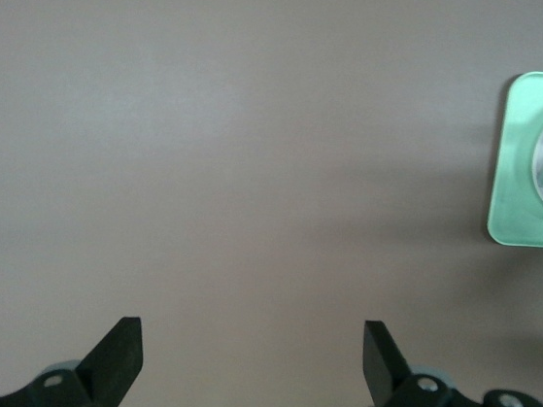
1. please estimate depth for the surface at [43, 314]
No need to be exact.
About 642 millimeters.
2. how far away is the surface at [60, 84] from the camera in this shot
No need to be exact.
Its depth is about 574 millimeters.
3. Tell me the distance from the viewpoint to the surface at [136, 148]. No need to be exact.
Approximately 588 millimeters.
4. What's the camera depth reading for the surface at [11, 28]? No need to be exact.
That's 561 millimeters.
